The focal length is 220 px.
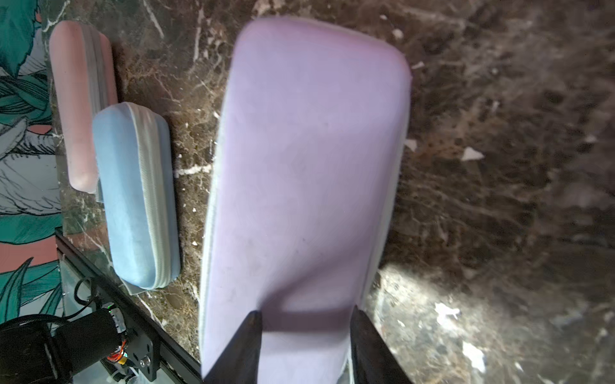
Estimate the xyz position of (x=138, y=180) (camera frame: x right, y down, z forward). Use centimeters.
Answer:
(-15.2, -1.5, 19.7)

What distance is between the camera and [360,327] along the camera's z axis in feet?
0.260

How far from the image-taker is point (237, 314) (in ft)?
0.310

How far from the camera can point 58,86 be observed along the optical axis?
0.800 ft

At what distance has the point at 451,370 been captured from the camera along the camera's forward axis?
123mm

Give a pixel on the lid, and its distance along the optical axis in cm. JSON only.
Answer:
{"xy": [309, 149], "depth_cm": 8.4}

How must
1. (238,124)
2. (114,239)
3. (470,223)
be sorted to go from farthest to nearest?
(114,239)
(470,223)
(238,124)

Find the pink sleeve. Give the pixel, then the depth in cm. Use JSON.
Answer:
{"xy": [83, 100], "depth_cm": 23.2}

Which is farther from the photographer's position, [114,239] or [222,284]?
[114,239]

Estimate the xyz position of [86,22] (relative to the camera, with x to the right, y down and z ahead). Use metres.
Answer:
(-0.292, -0.219, 0.287)

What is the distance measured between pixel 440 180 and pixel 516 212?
0.034 meters

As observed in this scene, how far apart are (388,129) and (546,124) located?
73 millimetres

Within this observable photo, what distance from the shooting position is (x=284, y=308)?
93mm

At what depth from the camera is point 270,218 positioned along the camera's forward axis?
8.8 cm

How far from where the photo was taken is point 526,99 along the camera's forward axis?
0.311ft

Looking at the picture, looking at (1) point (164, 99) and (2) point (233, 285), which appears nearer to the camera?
(2) point (233, 285)

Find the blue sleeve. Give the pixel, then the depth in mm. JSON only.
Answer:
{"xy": [132, 199], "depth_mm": 200}

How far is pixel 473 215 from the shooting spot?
0.109 metres

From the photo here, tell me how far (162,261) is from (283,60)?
0.713 ft

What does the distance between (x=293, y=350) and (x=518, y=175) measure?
0.127 meters
